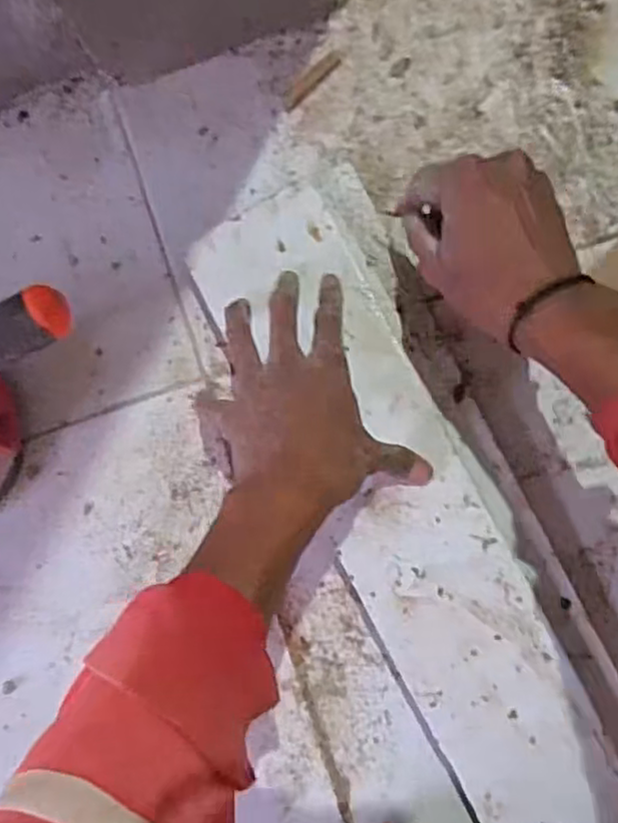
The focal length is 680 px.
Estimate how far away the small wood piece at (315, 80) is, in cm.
49.8
